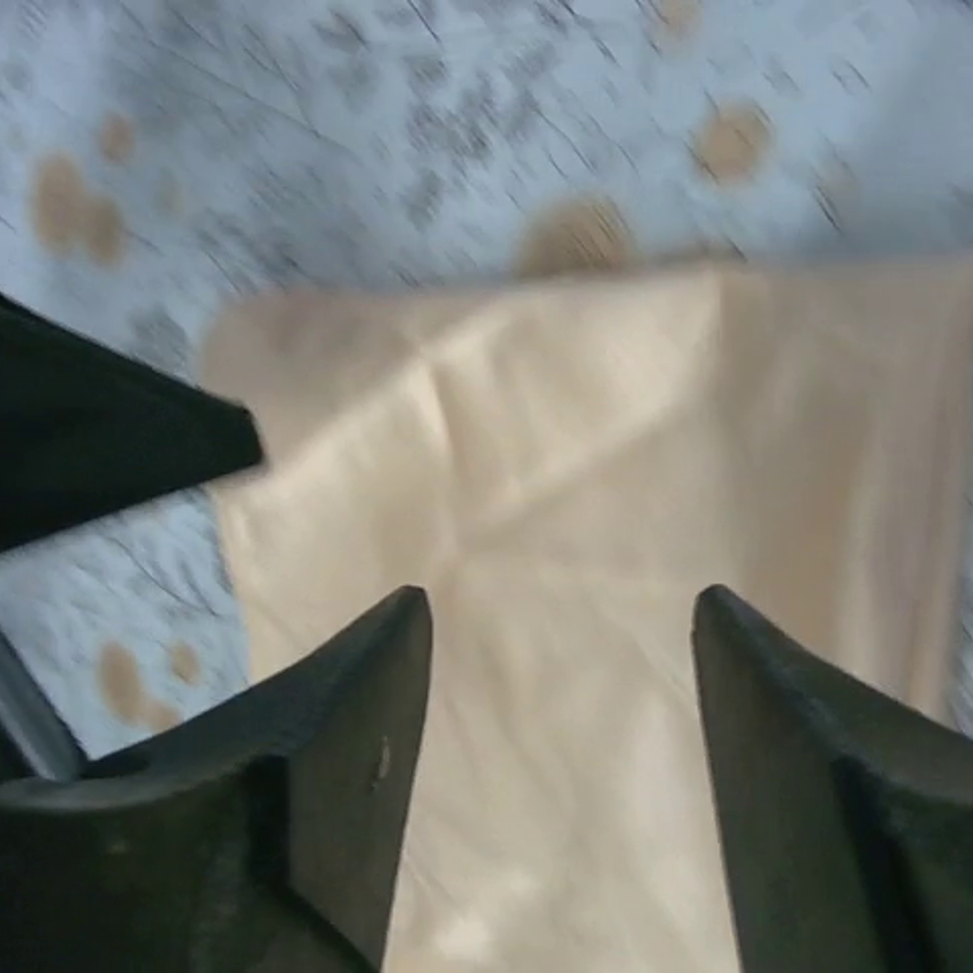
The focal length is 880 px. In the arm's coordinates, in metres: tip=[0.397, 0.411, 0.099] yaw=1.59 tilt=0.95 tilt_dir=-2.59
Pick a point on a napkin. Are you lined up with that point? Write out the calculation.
Napkin: at (609, 446)
Spot straight below the gripper: (773, 538)
Gap right in the picture: about -0.049 m
Gap up in the picture: about 0.022 m
Picture right, in the arm's axes = (cos(yaw), sin(yaw)) = (cos(1.59), sin(1.59)) = (-0.019, 1.000)
Picture up, in the arm's axes = (-sin(yaw), cos(yaw)) = (-1.000, -0.019)
Move = gap right * picture right + gap up * picture up = -0.049 * (-0.019, 1.000) + 0.022 * (-1.000, -0.019) = (-0.021, -0.049) m
Goal = tip + move = (0.397, 0.411) + (-0.021, -0.049) = (0.376, 0.362) m
Length of the move = sqrt((-0.021)^2 + (-0.049)^2) = 0.053 m
Lined up (within 0.02 m)? 0.053 >= 0.02, so no
